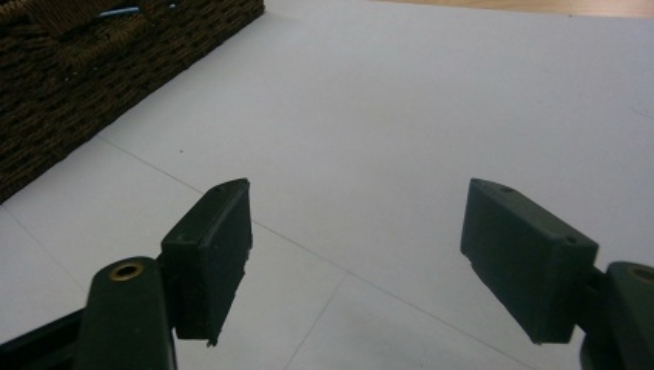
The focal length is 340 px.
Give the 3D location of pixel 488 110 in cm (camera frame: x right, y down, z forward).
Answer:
(11.5, -5.3, 23.7)

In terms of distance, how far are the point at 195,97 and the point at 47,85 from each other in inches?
4.56

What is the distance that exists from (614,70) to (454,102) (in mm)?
113

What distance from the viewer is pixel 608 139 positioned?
20.1 centimetres

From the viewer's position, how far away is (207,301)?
0.07m

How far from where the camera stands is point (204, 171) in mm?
256

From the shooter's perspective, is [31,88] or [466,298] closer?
[466,298]

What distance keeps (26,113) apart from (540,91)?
0.40 metres

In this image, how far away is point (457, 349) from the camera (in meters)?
0.15

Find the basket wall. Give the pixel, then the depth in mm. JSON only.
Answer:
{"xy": [99, 70], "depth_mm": 304}

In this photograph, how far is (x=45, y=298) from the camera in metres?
0.21

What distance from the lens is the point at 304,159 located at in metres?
0.24

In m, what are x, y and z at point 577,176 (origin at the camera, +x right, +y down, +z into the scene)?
(0.143, -0.004, 0.189)

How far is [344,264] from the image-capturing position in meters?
0.18

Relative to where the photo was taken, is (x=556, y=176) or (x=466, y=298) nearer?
(x=466, y=298)

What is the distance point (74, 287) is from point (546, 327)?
9.92 inches

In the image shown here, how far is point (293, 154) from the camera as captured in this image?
0.25 m

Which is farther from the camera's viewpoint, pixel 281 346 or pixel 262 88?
pixel 262 88
